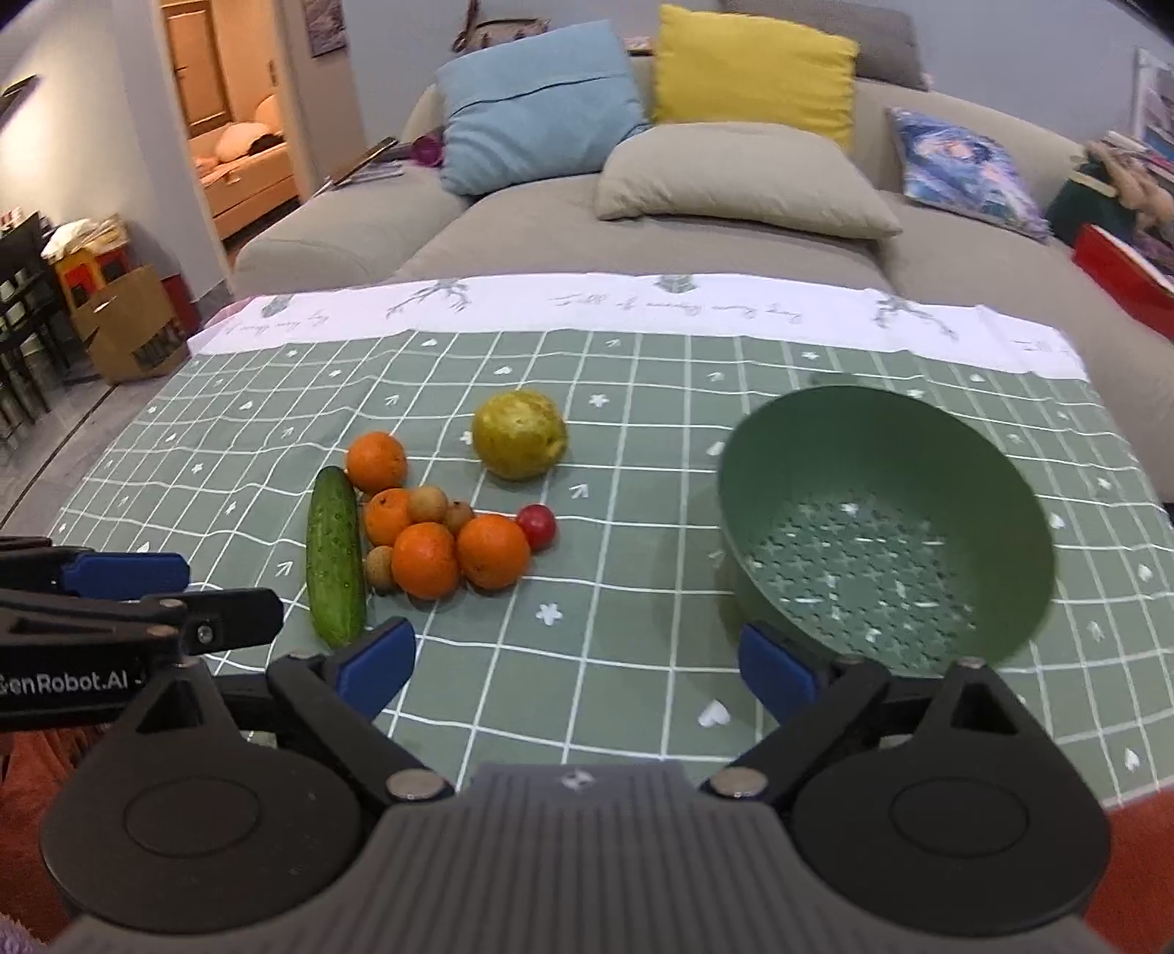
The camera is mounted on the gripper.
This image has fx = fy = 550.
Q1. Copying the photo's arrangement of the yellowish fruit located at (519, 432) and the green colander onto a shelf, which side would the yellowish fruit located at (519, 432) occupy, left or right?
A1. Left

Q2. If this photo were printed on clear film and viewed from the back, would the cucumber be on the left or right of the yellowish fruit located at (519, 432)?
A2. Right

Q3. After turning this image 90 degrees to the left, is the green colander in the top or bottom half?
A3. Top

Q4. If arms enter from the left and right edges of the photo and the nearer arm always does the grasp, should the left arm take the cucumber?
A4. Yes

